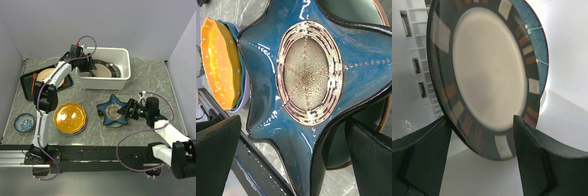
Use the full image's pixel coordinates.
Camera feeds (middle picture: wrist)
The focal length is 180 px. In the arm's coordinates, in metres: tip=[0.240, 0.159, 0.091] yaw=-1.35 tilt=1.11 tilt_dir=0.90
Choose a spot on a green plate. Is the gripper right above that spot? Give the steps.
Green plate: pixel (350, 6)
Where the gripper would land: (322, 114)
Offset right in the image ~ 0.032 m
Offset up in the image ~ 0.087 m
Image right, in the arm's axes = (cos(yaw), sin(yaw)) = (cos(-1.35), sin(-1.35)) = (0.219, -0.976)
Image up, in the arm's axes = (-sin(yaw), cos(yaw)) = (0.976, 0.219)
Move = offset right * image right + offset up * image up = 0.032 * (0.219, -0.976) + 0.087 * (0.976, 0.219) = (0.092, -0.012) m
Target = tip + move = (0.240, 0.159) + (0.092, -0.012) = (0.332, 0.147) m
Distance to move = sqrt(0.092**2 + (-0.012)**2) = 0.093 m
Lined up (within 0.02 m)? 0.093 >= 0.02, so no
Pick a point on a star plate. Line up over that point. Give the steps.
Star plate: pixel (306, 70)
Where the gripper would land: (322, 114)
Offset right in the image ~ -0.024 m
Offset up in the image ~ 0.041 m
Image right, in the arm's axes = (cos(yaw), sin(yaw)) = (cos(-1.35), sin(-1.35)) = (0.219, -0.976)
Image up, in the arm's axes = (-sin(yaw), cos(yaw)) = (0.976, 0.219)
Move = offset right * image right + offset up * image up = -0.024 * (0.219, -0.976) + 0.041 * (0.976, 0.219) = (0.035, 0.032) m
Target = tip + move = (0.240, 0.159) + (0.035, 0.032) = (0.275, 0.191) m
Distance to move = sqrt(0.035**2 + 0.032**2) = 0.047 m
Lined up before moving (within 0.02 m)? 0.047 >= 0.02, so no
